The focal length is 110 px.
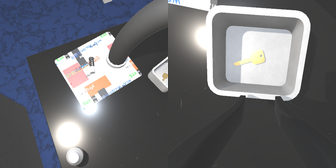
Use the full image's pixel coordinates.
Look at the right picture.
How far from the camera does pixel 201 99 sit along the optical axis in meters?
0.21

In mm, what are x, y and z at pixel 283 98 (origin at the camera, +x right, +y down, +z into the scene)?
(40, 18, 139)

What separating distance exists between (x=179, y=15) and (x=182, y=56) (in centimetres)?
6.2

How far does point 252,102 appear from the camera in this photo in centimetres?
20.2

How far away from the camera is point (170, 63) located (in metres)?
0.20

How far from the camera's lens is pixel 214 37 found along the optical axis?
0.451ft

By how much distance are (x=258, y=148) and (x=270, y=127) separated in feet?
0.17

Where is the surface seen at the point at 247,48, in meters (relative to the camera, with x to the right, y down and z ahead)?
(-0.007, -0.057, 0.178)

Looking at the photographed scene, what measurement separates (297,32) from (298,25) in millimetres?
13

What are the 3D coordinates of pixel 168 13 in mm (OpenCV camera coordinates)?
(-131, -111, 180)

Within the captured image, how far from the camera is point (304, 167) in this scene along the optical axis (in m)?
0.22

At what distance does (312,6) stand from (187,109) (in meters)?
0.27

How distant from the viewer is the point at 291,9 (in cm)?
16.3

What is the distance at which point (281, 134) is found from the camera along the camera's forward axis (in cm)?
21.1

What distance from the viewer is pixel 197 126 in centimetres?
22.3

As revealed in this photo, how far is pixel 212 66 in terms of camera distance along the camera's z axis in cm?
13.8
